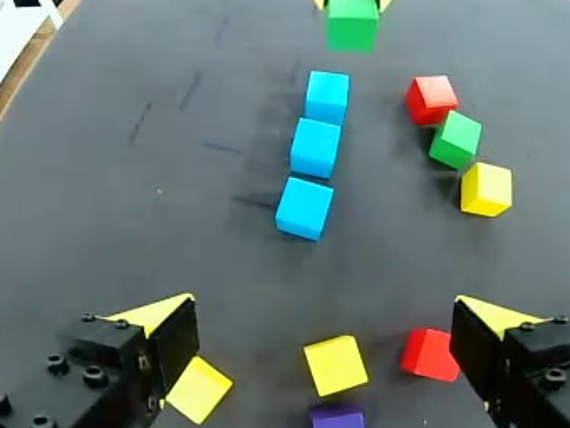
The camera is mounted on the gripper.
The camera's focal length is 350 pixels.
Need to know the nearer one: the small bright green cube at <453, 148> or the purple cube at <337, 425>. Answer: purple cube
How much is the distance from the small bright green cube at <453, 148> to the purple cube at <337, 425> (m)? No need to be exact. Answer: 0.21
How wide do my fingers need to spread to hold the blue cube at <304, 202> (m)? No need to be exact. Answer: 0.03
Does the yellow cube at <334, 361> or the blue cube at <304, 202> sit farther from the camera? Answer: blue cube
